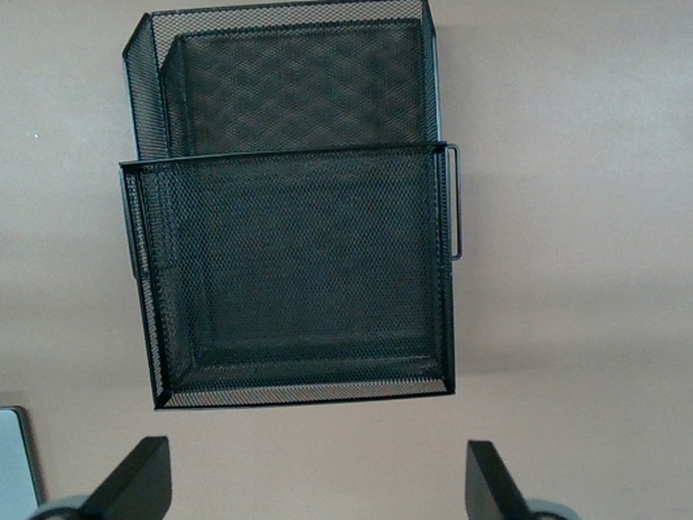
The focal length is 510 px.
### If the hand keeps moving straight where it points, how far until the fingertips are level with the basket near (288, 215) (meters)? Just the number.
0.375

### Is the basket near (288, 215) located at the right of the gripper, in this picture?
No.

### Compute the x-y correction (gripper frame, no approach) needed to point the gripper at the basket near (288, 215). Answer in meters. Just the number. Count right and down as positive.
(-0.056, -0.073)

